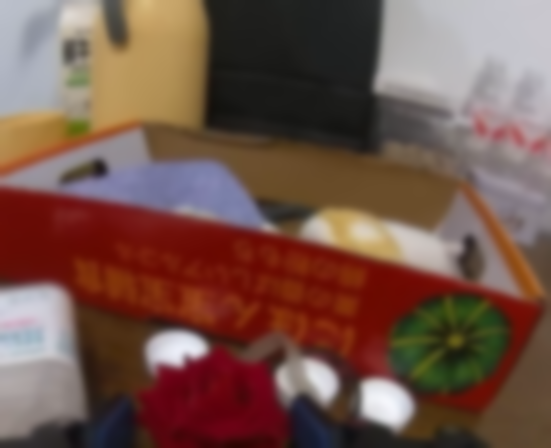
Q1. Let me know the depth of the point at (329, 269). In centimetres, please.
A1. 17.9 centimetres, roughly.

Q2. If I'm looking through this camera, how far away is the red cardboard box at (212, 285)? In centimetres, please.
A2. Somewhere near 19.7 centimetres.

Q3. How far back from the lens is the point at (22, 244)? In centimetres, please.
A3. 22.0 centimetres, roughly.

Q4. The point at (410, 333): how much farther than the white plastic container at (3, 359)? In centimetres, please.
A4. 6.0 centimetres farther.

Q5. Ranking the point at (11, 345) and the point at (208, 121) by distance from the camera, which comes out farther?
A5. the point at (208, 121)

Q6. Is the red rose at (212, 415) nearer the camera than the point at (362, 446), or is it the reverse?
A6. The point at (362, 446), I think.

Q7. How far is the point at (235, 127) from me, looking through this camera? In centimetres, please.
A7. About 55.8 centimetres.

